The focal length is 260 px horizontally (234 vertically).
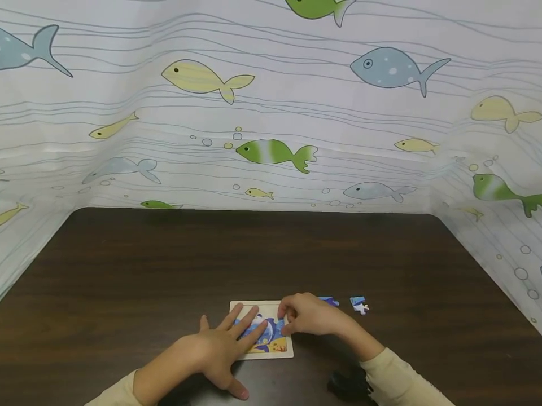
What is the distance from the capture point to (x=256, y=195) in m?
0.642

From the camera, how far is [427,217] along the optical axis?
798mm

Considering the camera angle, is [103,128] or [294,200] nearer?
[103,128]

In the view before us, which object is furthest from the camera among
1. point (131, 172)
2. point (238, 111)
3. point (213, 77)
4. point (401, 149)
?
point (131, 172)

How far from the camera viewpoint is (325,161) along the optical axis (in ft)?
1.879

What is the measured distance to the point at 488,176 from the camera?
57.5 centimetres

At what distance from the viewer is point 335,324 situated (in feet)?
1.266

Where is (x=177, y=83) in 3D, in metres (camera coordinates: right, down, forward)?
(-0.155, -0.220, 0.434)

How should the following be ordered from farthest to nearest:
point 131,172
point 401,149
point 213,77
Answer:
point 131,172, point 401,149, point 213,77

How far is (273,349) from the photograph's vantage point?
439 millimetres

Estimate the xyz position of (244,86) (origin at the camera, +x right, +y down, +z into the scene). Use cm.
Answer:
(-4.5, -21.9, 44.2)

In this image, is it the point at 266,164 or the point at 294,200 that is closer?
the point at 266,164

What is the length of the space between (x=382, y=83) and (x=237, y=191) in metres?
0.385

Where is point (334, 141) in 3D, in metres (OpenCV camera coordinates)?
(0.130, -0.140, 0.536)

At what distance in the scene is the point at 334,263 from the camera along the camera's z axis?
0.592 meters

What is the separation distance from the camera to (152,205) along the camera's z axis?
663 mm

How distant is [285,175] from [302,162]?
52 mm

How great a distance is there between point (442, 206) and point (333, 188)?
0.333 m

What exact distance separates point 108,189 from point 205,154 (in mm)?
276

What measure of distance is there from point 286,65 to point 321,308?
43.4 centimetres

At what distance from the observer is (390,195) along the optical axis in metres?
0.644

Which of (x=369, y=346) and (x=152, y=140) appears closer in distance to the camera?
(x=369, y=346)

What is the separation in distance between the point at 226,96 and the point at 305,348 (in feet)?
1.639
